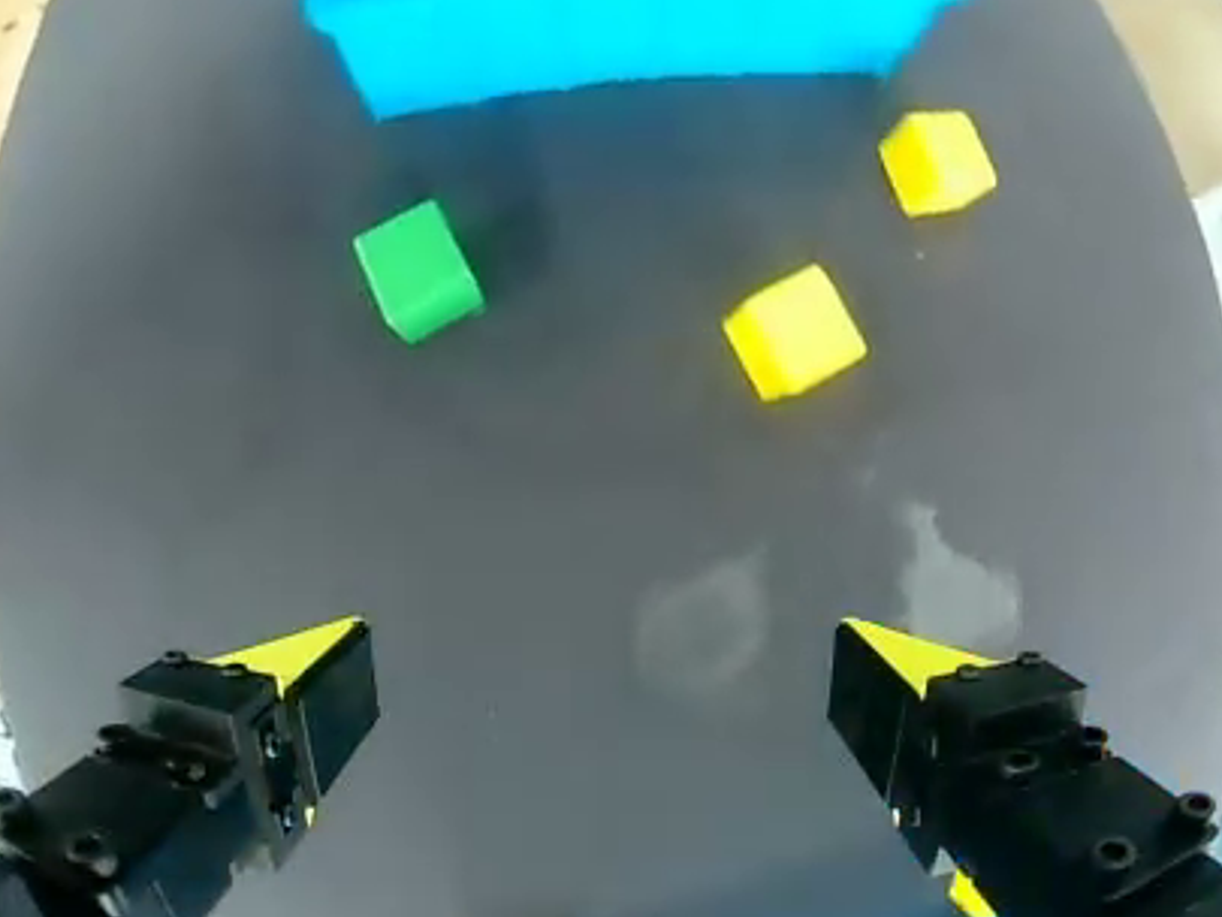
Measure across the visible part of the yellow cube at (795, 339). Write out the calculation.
True span ≈ 3.3 cm
Edge pixels: (767, 287), (819, 382)
Span in pixels = sqrt((819 - 767)^2 + (382 - 287)^2) = 108 px
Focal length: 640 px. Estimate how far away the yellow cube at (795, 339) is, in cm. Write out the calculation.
Distance from the camera = focal length * true span / span in pixels = 640 * 3.3 / 108 = 19.6 cm
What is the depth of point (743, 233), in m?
0.217
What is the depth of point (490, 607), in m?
0.196
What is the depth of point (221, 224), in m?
0.206
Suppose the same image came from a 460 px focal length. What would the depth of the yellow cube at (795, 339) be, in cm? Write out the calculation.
Distance from the camera = focal length * true span / span in pixels = 460 * 3.3 / 108 = 14.1 cm
